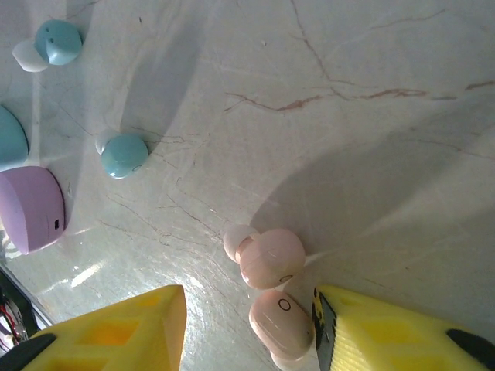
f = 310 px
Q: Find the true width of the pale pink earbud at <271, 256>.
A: 0.017 meters.
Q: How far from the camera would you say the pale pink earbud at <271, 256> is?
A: 0.085 meters.
